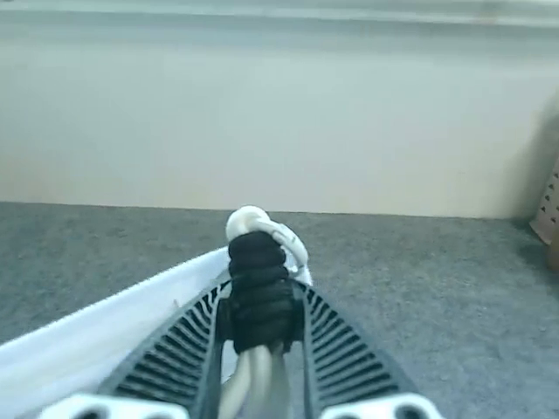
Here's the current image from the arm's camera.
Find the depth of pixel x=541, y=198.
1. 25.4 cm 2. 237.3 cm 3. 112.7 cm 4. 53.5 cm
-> 4
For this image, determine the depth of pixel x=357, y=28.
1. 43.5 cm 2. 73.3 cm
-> 1
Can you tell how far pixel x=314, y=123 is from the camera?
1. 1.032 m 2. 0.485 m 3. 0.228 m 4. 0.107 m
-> 2
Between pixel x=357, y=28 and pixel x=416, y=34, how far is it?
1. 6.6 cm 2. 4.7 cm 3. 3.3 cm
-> 1
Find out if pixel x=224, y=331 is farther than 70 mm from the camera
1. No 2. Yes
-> 2
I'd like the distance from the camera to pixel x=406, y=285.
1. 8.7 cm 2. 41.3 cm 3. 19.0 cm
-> 2
